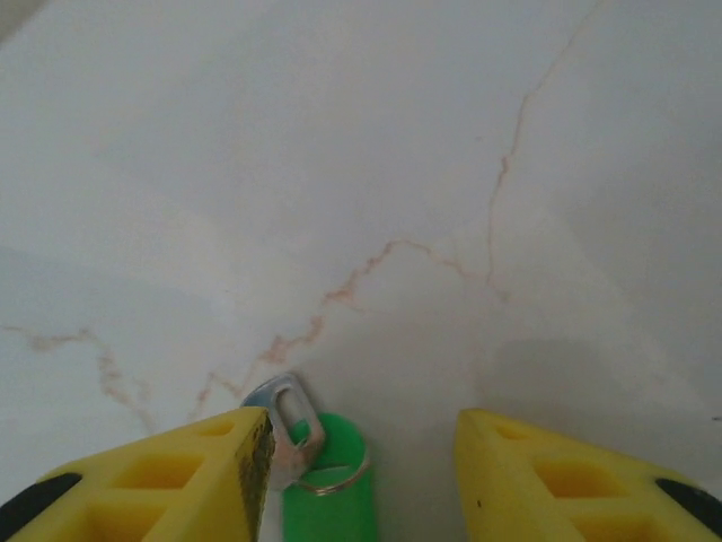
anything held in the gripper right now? No, the jaws are open and nothing looks gripped.
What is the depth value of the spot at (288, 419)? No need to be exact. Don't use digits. Eleven centimetres.
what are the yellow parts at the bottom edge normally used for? They're gripper jaws, used for grasping and picking things up.
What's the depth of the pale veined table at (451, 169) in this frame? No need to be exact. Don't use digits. Eleven centimetres.
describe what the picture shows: A green tag-like piece with a metal ring and a slotted silver metal piece lies on a pale surface with brownish veins, near two yellow jaws.
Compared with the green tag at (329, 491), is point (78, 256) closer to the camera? No.
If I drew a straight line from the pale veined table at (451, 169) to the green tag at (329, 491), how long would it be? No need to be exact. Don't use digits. Eight centimetres.
